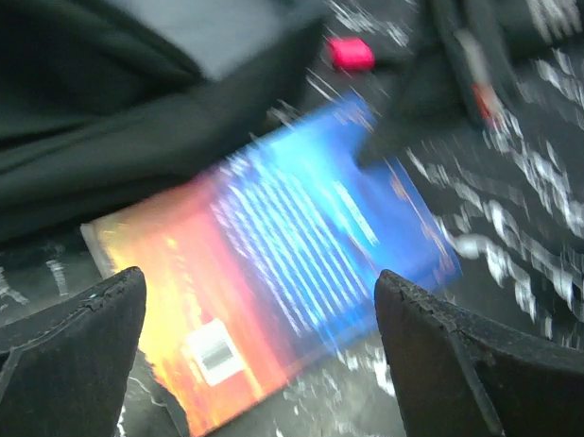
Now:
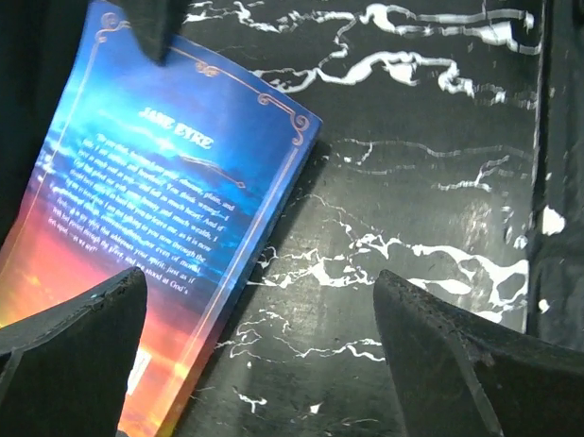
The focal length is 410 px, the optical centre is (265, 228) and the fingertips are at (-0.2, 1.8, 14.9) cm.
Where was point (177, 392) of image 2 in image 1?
[244, 405]
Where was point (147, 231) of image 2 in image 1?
[295, 271]
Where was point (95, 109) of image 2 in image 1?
[303, 158]
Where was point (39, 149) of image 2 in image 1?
[236, 147]
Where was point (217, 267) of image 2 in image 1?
[331, 330]
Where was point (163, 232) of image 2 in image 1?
[307, 280]
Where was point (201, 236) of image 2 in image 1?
[333, 301]
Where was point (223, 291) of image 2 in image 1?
[324, 350]
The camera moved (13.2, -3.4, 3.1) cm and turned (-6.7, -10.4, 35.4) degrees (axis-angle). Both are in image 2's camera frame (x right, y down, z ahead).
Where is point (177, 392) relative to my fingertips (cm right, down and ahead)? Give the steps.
In image 1: (244, 405)
Lens distortion: small
With the camera's turn undone = (244, 405) rotated by (6.7, 10.4, -35.4) degrees = (405, 315)
Shift in x = 405 − 177 = 228 px
Pixels from centre = 405 − 265 = 140 px
Depth = (focal length × move right − pixels from centre × move ahead) ÷ shift = (410 × 13.2 − 140 × 3.1) ÷ 228 = (5412 − 434) ÷ 228 = 4978 ÷ 228 = 21.8 cm
Right of the camera = (x − centre x) × depth ÷ focal length = (177 − 265) × 21.8 ÷ 410 = -4.7 cm
Down from the camera = (y − centre y) × depth ÷ focal length = (392 − 228) × 21.8 ÷ 410 = 8.7 cm
From the fingertips = (right, down, depth) − fingertips = (-4.7, 8.7, 21.8) − (-0.2, 1.8, 14.9) = (-4.5, 6.9, 6.9) cm
Between the fingers? no
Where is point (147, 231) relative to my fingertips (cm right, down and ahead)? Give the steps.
In image 1: (295, 271)
Lens distortion: small
With the camera's turn undone = (295, 271) rotated by (6.7, 10.4, -35.4) degrees = (372, 177)
Shift in x = 372 − 147 = 225 px
Pixels from centre = 372 − 265 = 107 px
Depth = (focal length × move right − pixels from centre × move ahead) ÷ shift = (410 × 13.2 − 107 × 3.1) ÷ 225 = (5412 − 331.7) ÷ 225 = 5080.3 ÷ 225 = 22.6 cm
Right of the camera = (x − centre x) × depth ÷ focal length = (147 − 265) × 22.6 ÷ 410 = -6.5 cm
Down from the camera = (y − centre y) × depth ÷ focal length = (231 − 228) × 22.6 ÷ 410 = 0.2 cm
From the fingertips = (right, down, depth) − fingertips = (-6.5, 0.2, 22.6) − (-0.2, 1.8, 14.9) = (-6.3, -1.6, 7.7) cm
Between the fingers? no
